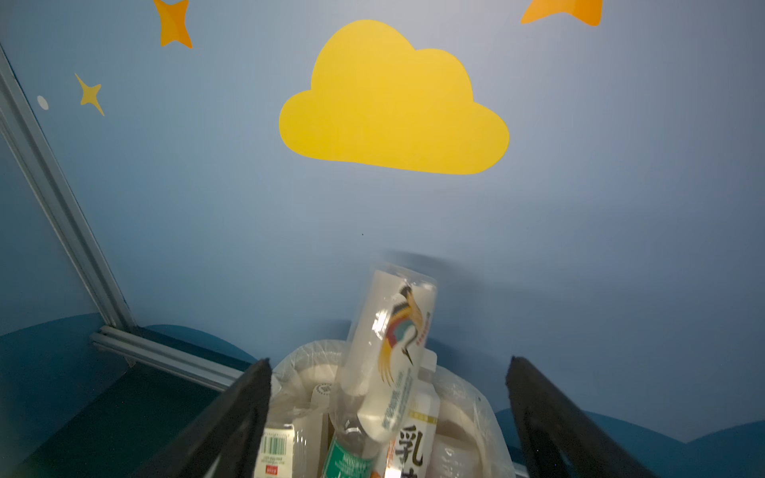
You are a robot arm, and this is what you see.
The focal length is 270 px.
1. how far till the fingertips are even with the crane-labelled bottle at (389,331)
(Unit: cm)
10.5 centimetres.
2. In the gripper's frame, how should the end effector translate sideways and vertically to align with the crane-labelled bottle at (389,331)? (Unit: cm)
Right: 0.6 centimetres and down: 9.7 centimetres.
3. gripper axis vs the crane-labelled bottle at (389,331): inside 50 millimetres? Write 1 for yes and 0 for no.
0
